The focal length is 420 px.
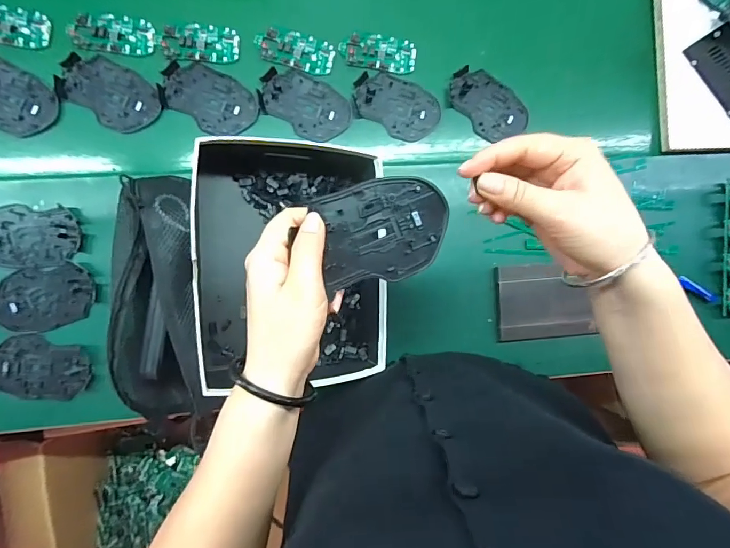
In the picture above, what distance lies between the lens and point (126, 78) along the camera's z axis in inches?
20.75

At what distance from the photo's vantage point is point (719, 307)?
0.555 m

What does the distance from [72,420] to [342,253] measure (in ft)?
1.514

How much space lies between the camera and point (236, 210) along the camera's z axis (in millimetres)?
492

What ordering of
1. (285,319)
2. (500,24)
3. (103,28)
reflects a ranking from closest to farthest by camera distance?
1. (285,319)
2. (103,28)
3. (500,24)

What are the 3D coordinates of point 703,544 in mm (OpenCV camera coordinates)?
(142, 113, 168)

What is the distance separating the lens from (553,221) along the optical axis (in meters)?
0.253

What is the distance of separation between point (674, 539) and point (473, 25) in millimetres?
747

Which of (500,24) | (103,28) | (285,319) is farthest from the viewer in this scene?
(500,24)

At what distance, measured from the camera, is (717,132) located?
56.3 cm

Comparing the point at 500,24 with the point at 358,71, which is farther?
the point at 500,24

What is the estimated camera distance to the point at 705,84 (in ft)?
1.782

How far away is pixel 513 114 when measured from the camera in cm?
55.2

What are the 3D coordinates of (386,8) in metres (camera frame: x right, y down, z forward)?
(0.039, -0.456, 0.722)

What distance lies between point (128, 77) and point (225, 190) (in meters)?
0.196

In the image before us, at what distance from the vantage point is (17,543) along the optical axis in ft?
2.896

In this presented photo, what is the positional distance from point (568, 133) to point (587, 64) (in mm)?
101

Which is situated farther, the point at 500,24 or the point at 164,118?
the point at 500,24

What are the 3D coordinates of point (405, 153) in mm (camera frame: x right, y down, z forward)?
(56, -159, 553)

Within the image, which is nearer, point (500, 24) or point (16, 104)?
point (16, 104)

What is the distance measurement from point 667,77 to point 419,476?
63.0 cm

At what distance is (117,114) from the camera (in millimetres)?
529

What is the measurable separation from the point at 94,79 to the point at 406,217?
45.9 centimetres
